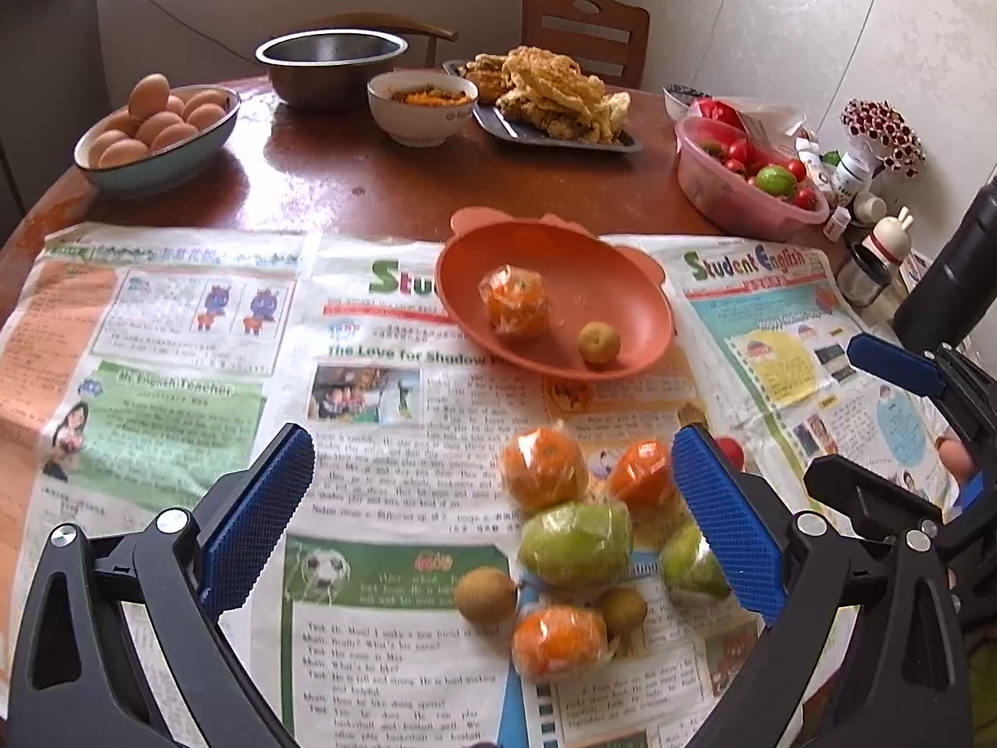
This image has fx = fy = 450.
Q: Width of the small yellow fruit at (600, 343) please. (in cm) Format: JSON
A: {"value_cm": 2.7}
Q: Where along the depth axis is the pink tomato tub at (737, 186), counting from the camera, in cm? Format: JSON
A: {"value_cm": 37.2}
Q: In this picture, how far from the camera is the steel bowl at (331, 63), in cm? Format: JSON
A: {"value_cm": 39.6}
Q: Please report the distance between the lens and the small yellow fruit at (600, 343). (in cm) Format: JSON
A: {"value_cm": 25.6}
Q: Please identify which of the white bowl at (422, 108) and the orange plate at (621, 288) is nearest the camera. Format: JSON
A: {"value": "orange plate"}
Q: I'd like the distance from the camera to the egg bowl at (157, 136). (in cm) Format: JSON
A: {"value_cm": 29.4}
